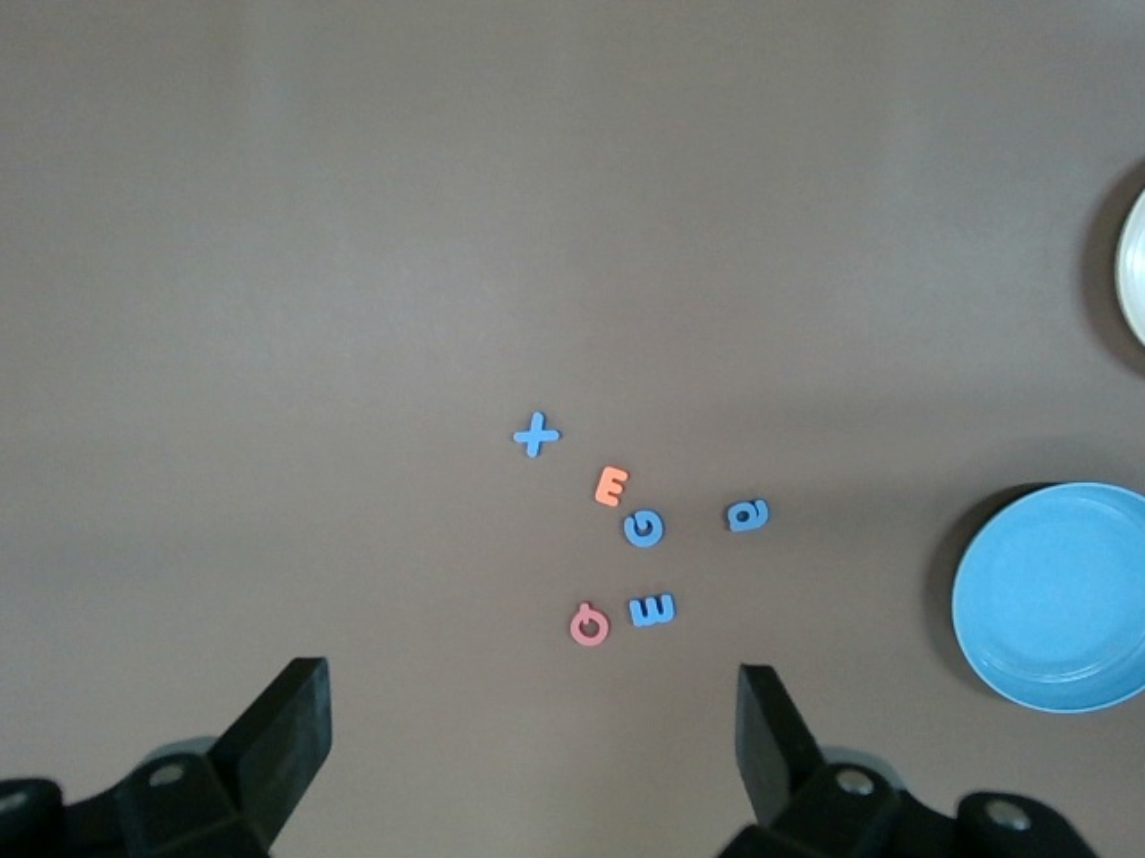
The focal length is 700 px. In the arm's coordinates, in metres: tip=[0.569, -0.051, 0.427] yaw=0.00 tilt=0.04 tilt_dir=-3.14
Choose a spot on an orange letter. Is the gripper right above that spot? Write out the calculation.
Orange letter: at (610, 487)
Going straight down, the gripper lands at: (586, 464)
Error right in the picture ≈ 0.021 m
Error up in the picture ≈ -0.019 m
Picture right, in the arm's axes = (cos(yaw), sin(yaw)) = (cos(0.00), sin(0.00)) = (1.000, 0.000)
Picture up, in the arm's axes = (-sin(yaw), cos(yaw)) = (0.000, 1.000)
Move = error right × picture right + error up × picture up = 0.021 × (1.000, 0.000) + (-0.019) × (0.000, 1.000) = (0.021, -0.019) m
Goal = tip + move = (0.569, -0.051) + (0.021, -0.019) = (0.590, -0.070) m
Distance to move = √(0.021² + (-0.019)²) = 0.028 m
Lined up (within 0.02 m)? 0.028 ≥ 0.02, so no
